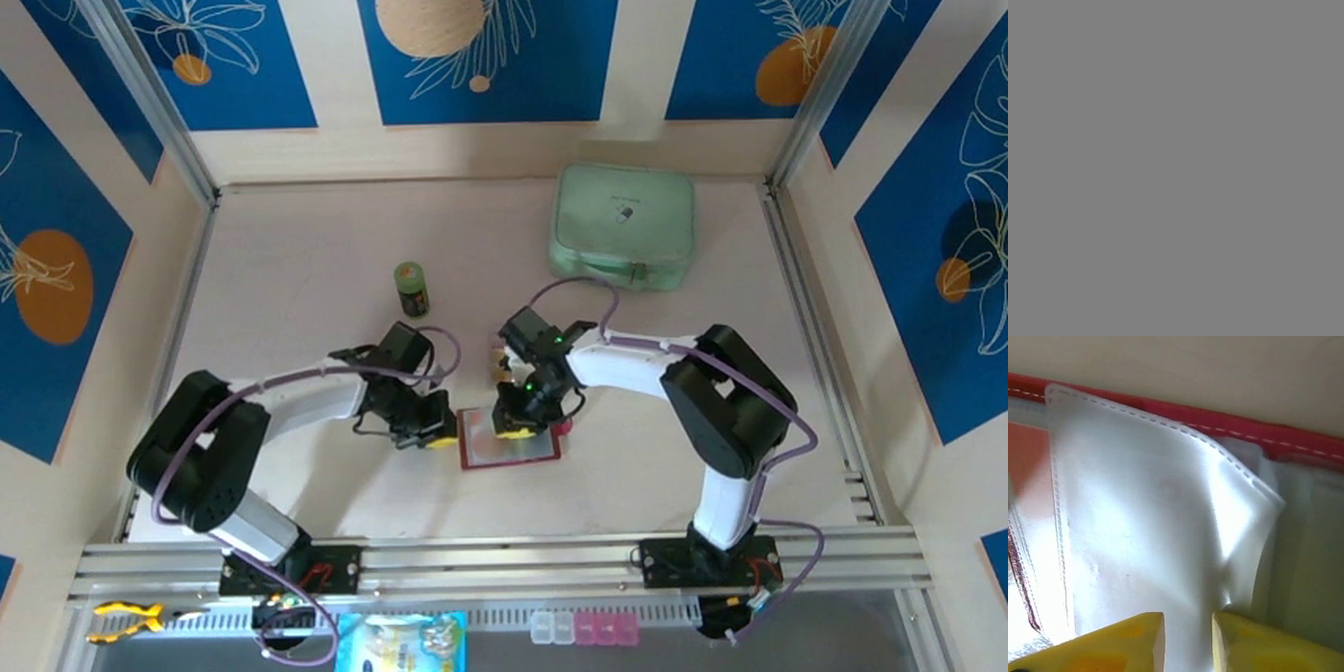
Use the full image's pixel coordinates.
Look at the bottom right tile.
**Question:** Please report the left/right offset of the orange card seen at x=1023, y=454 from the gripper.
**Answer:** 4.4 cm left to line up with the orange card seen at x=1023, y=454.

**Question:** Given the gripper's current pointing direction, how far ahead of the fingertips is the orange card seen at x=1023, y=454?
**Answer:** About 2.4 cm along the axis.

